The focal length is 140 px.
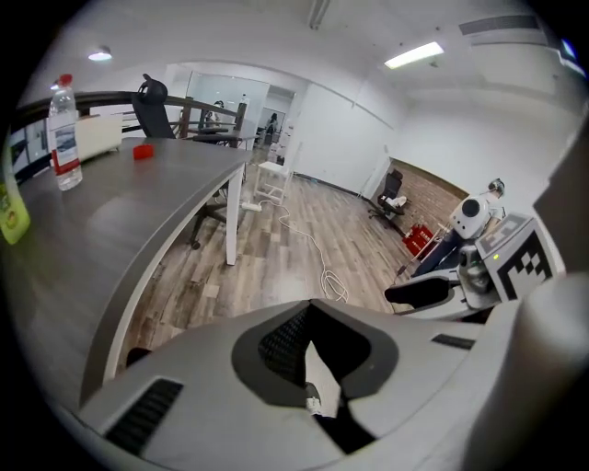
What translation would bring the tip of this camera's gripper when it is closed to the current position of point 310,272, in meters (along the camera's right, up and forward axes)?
(0.031, -0.282, 1.002)

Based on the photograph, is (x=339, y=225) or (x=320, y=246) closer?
(x=320, y=246)

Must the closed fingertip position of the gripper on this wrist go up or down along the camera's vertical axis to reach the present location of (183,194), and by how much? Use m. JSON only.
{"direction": "up", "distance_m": 0.112}

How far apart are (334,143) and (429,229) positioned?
267.6cm

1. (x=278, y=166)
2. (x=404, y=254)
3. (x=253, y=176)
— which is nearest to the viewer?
(x=278, y=166)

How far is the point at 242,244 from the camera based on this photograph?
108.0 cm

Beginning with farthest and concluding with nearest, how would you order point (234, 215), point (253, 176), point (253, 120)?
point (253, 120) → point (253, 176) → point (234, 215)

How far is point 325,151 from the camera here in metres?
2.944

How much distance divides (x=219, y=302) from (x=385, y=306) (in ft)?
4.232

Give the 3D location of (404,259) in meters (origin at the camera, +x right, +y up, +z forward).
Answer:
(1.526, -0.438, 1.887)

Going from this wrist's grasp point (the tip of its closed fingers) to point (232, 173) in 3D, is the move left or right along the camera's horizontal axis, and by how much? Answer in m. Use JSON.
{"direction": "left", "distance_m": 0.242}

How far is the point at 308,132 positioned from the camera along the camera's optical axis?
2.654 meters

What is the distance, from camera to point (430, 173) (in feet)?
6.876

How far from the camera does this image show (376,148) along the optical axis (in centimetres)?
298.2

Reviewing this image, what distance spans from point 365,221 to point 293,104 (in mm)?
3896

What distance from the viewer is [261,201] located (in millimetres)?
1725

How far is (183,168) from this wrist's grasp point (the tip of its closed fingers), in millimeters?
367

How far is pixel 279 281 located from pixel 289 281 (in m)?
0.075

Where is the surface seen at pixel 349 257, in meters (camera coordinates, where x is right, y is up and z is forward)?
(0.467, -0.274, 1.455)

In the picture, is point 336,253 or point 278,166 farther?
point 278,166

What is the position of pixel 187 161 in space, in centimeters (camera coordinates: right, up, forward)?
(-30.6, 18.2, 27.4)

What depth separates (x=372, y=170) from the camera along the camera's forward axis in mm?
3329

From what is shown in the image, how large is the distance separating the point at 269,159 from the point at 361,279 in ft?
12.135

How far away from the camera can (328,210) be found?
223.3 centimetres

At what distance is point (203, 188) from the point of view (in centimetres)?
21.5

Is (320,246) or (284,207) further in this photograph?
(284,207)

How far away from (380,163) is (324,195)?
1962mm
